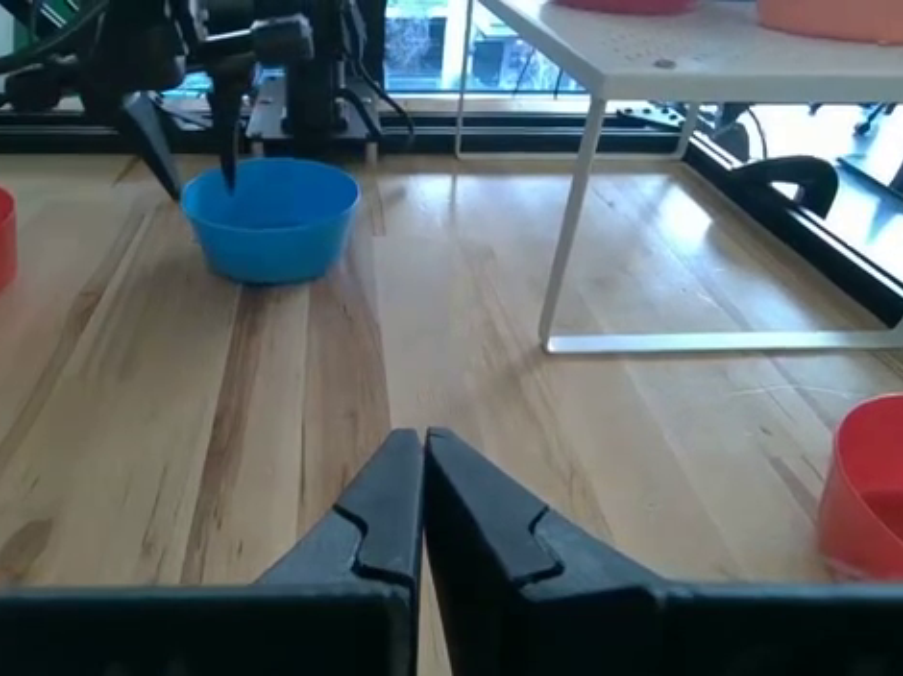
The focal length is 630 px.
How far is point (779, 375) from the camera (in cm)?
34.6
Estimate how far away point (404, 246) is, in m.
0.456
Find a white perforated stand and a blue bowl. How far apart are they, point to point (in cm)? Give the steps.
White perforated stand: at (694, 58), depth ~ 28.7 cm
Blue bowl: at (254, 239), depth ~ 37.9 cm
Gap across the image ~ 23.0 cm
Depth gap = 37.9 - 28.7 = 9.2 cm
Straight-line distance = sqrt(gap across the image**2 + depth gap**2) = sqrt(23.0**2 + 9.2**2) = 24.8 cm
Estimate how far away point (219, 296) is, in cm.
40.0
